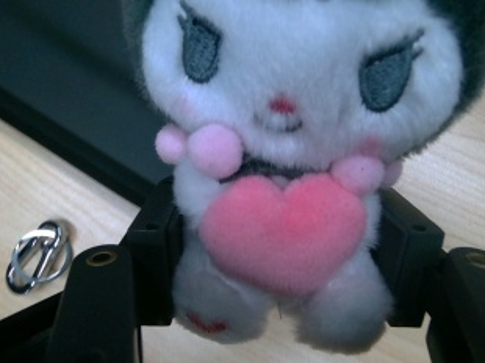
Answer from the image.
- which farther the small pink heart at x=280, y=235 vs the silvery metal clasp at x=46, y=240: The silvery metal clasp.
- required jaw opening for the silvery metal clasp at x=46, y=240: 0.03m.
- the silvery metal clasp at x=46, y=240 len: 0.04m.
